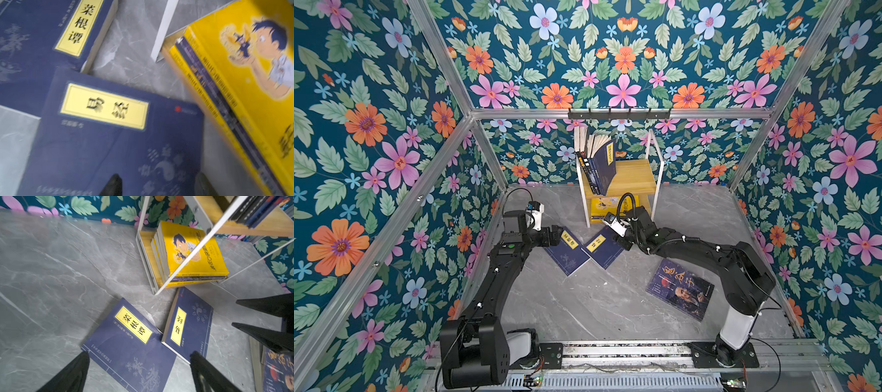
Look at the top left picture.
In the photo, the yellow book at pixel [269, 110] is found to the right of the gripper.
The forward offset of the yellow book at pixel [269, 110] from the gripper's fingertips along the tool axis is 87 mm.
